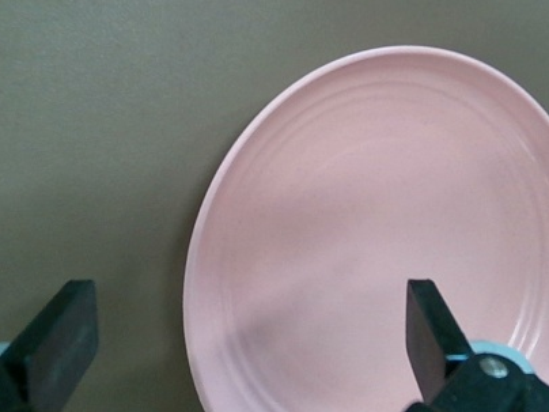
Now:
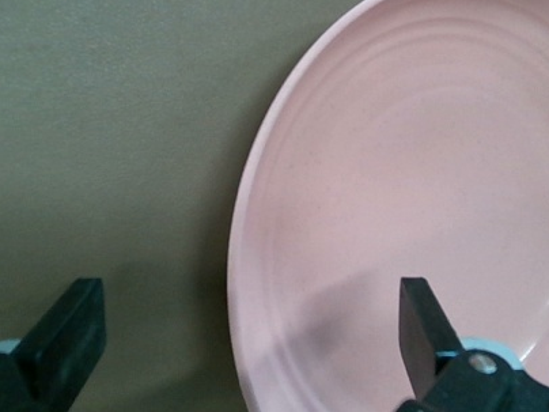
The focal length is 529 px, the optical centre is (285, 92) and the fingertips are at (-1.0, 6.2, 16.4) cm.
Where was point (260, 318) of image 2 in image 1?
[213, 316]
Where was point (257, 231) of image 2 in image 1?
[212, 251]
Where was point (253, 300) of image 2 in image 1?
[208, 301]
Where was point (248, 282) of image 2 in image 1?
[202, 287]
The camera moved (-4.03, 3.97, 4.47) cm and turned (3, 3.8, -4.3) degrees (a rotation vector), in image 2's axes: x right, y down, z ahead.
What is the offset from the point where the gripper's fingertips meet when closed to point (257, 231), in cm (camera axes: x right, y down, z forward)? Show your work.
In image 1: (212, 251)
Lens distortion: small
With the camera's turn undone = (212, 251) rotated by (-3, -3.8, 4.3) degrees = (161, 276)
Disparity in x = 161 - 257 = -96 px
Pixels from centre = 161 - 285 = -124 px
Depth = (focal length * move right - pixels from centre * move ahead) / disparity = (529 * (-4.03) - (-124) * 4.47) / (-96) = (-2131.87 - (-554.28)) / (-96) = -1577.59 / (-96) = 16.4 cm
Right of the camera = (x - centre x) * depth / focal length = (257 - 285) * 16.4 / 529 = -0.9 cm
Down from the camera = (y - centre y) * depth / focal length = (231 - 92) * 16.4 / 529 = 4.3 cm
Offset = (right, down, depth) - fingertips = (-0.9, 4.3, 16.4) - (-1.0, 6.2, 16.4) = (0.1, -1.9, 0.0) cm
Is that point where the fingertips would close? no
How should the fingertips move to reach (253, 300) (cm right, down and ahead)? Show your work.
In image 1: (208, 301)
Lens distortion: small
With the camera's turn undone = (208, 301) rotated by (-3, -3.8, 4.3) degrees = (152, 329)
Disparity in x = 152 - 253 = -101 px
Pixels from centre = 152 - 285 = -133 px
Depth = (focal length * move right - pixels from centre * move ahead) / disparity = (529 * (-4.03) - (-133) * 4.47) / (-101) = (-2131.87 - (-594.51)) / (-101) = -1537.36 / (-101) = 15.2 cm
Right of the camera = (x - centre x) * depth / focal length = (253 - 285) * 15.2 / 529 = -0.9 cm
Down from the camera = (y - centre y) * depth / focal length = (300 - 92) * 15.2 / 529 = 6.0 cm
Offset = (right, down, depth) - fingertips = (-0.9, 6.0, 15.2) - (-1.0, 6.2, 16.4) = (0.1, -0.2, -1.2) cm
Is that point where the fingertips would close? yes
